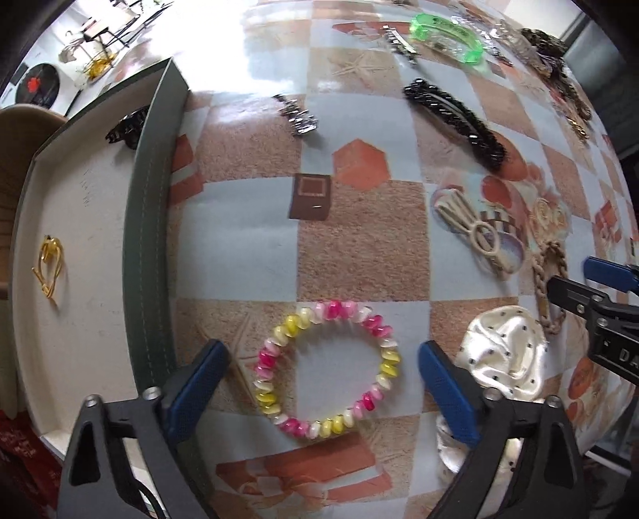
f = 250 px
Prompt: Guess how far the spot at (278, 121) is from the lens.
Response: approximately 12.5 cm

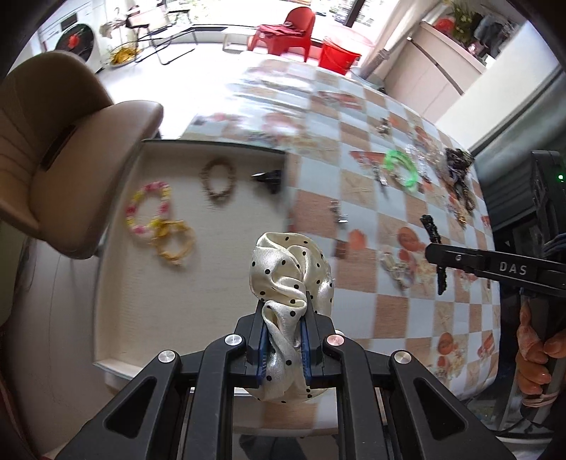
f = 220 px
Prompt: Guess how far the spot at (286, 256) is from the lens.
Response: approximately 11.5 cm

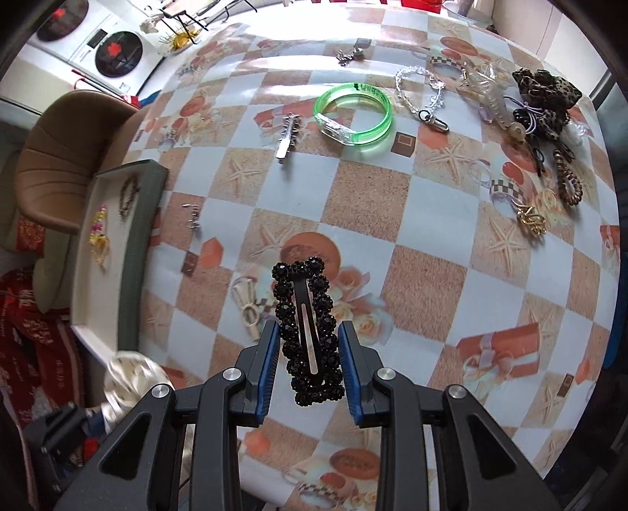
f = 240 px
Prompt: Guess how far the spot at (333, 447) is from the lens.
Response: approximately 18.3 cm

